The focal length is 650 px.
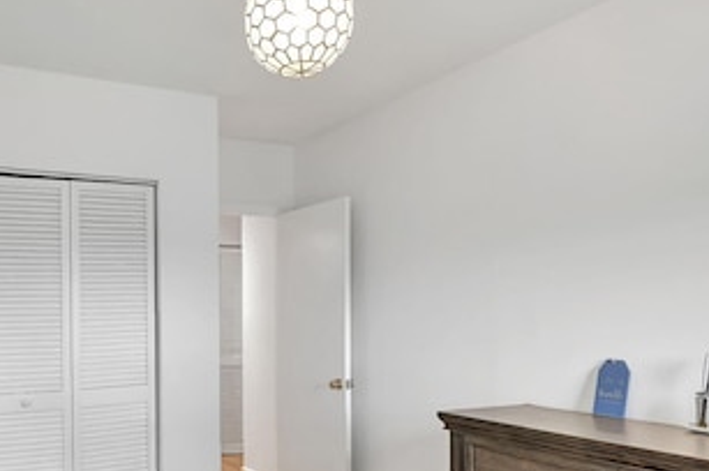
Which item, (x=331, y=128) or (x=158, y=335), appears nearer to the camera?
(x=158, y=335)

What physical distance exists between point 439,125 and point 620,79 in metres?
0.96

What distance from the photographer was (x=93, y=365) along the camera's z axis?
10.1 ft

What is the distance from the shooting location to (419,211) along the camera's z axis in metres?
3.81

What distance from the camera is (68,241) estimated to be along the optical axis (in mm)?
3071

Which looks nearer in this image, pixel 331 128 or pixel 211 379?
pixel 211 379

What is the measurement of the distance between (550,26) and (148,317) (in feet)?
7.48

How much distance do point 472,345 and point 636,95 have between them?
1.28 metres

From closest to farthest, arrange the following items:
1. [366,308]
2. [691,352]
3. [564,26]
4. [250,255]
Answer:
[691,352] → [564,26] → [366,308] → [250,255]

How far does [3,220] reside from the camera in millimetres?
2893

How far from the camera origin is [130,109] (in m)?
3.34

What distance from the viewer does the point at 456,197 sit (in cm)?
360

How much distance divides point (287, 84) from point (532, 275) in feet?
5.10

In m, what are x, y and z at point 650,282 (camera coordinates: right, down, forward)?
(1.06, 0.20, 2.77)

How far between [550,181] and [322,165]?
1756mm

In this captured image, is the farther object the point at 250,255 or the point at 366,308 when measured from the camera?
the point at 250,255

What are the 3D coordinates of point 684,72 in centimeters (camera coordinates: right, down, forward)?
(112, -55, 275)

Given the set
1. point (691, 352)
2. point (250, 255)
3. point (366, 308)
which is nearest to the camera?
point (691, 352)

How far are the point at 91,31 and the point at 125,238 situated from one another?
1.04m

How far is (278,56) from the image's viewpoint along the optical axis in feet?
5.31

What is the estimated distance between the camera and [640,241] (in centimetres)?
282

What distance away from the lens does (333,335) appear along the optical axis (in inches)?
160

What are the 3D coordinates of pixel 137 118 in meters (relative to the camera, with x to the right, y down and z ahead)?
(-1.15, -0.62, 3.36)
